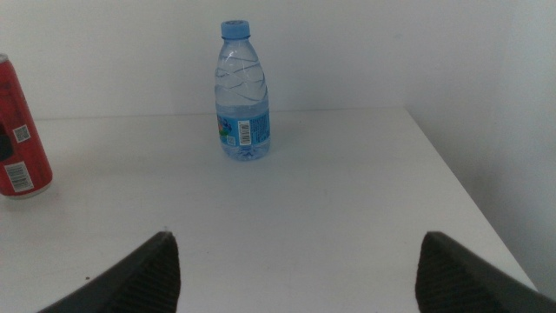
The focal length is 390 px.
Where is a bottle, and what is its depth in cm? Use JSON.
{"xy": [240, 88], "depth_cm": 46.1}
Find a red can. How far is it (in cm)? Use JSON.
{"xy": [26, 172], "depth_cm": 43.3}
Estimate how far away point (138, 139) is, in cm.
56.8
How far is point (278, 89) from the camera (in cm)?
62.3
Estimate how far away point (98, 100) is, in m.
0.625
